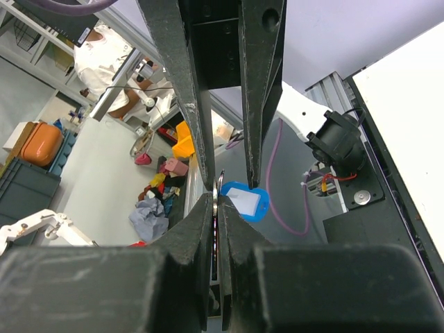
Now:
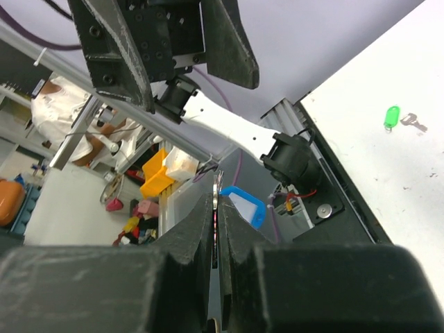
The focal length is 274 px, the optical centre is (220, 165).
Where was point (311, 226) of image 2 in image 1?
[344, 210]
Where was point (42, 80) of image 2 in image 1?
[88, 29]
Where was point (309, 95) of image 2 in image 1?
[364, 71]
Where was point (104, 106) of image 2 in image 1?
[144, 61]
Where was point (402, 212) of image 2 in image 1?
out of view
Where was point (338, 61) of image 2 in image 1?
[405, 35]
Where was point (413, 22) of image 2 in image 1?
out of view
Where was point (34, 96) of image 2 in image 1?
[79, 44]
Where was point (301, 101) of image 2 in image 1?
[353, 77]
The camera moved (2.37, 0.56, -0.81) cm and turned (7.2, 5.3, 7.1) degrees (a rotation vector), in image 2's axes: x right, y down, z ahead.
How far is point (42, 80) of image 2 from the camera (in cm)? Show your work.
Match in image 1: (88, 29)
Lens distortion: small
Corrected for the turn = (88, 29) rotated by (-7.2, -5.3, -7.1) degrees = (49, 82)
Shift in x = 49 - 42 = 7 px, too small to triangulate
Estimated depth ≈ 73.7 cm
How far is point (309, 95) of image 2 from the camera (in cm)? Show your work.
Match in image 1: (364, 71)
Lens distortion: small
Corrected for the turn = (364, 71) rotated by (-7.2, -5.3, -7.1) degrees = (319, 97)
Shift in x = 319 - 309 = 10 px
Pixels from centre = 319 - 220 = 99 px
Depth = (focal length × move right - pixels from centre × move ahead) / shift = (274 × 2.37 - 99 × (-0.81)) / 10 = (649.38 - (-80.19)) / 10 = 729.57 / 10 = 73.0 cm
